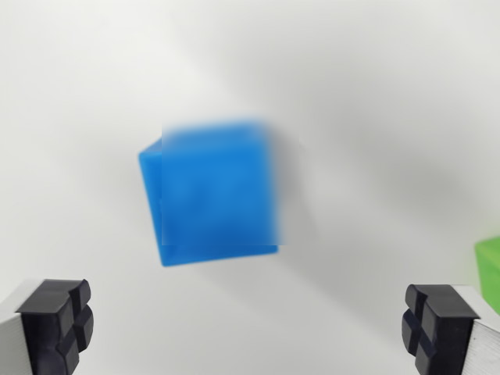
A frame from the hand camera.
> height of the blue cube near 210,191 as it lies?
Approx. 5.1 cm
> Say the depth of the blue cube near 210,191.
Approx. 17.3 cm
